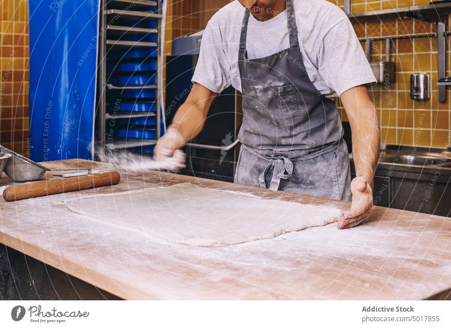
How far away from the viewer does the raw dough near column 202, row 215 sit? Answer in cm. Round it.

217

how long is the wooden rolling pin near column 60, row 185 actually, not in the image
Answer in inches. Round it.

15

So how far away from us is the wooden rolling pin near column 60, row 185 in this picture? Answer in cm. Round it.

249

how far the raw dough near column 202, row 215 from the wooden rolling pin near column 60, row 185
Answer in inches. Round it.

22

